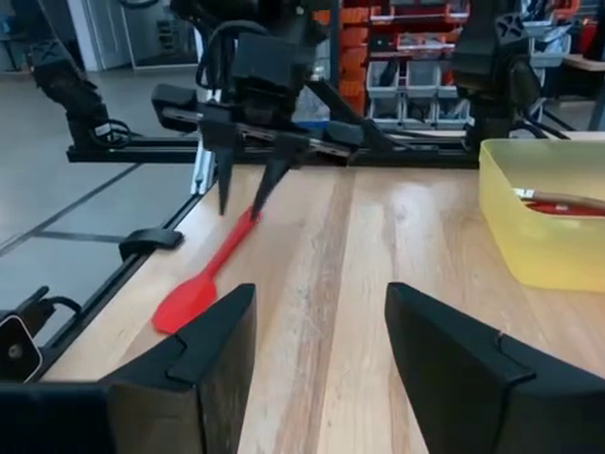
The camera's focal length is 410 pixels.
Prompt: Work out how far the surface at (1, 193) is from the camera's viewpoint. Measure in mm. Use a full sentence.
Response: In this image, the depth of the surface at (1, 193) is roughly 2590 millimetres.

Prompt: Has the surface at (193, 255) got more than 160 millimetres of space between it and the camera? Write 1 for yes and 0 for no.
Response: 1

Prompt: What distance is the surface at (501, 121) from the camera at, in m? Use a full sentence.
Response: Seen from the camera, the surface at (501, 121) lies at a depth of 0.531 metres.

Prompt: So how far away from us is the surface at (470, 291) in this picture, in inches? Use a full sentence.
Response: From the lens, the surface at (470, 291) is about 12.7 inches away.

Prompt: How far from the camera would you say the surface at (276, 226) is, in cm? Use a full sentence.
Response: The surface at (276, 226) appears at a camera distance of 42.9 centimetres.

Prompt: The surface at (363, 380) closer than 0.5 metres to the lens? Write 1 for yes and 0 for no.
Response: 1

